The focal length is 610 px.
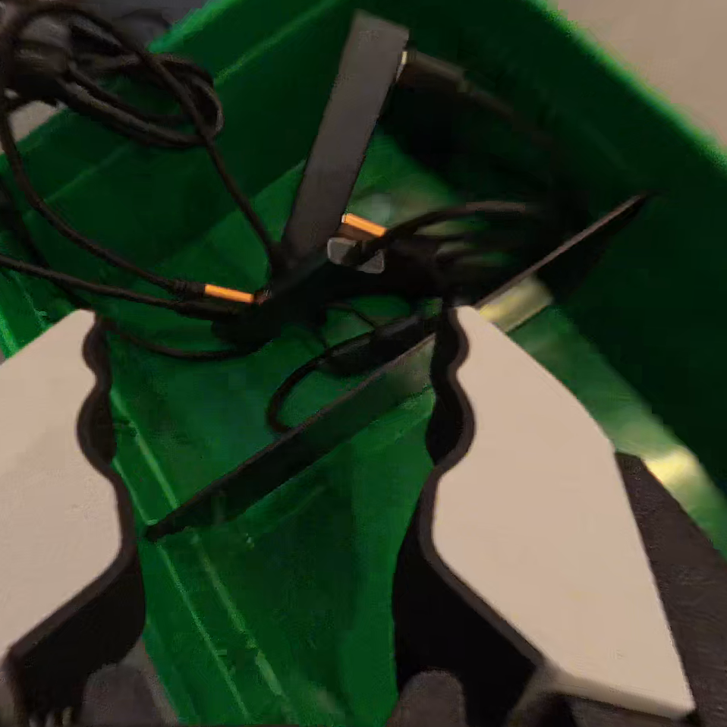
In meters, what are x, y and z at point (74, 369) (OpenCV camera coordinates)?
(-0.050, 0.001, 0.098)

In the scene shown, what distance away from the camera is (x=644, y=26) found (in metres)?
0.32

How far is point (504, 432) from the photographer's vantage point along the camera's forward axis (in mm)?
96

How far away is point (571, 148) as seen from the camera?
231 millimetres

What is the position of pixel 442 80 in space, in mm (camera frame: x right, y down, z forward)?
(25, -99, 216)

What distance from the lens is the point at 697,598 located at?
7.5 cm

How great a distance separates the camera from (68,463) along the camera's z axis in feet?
0.26

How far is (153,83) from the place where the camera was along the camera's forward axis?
0.21m

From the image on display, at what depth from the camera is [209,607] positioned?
0.20m

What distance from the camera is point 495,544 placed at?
7.8 centimetres

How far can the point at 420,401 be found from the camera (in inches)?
10.96
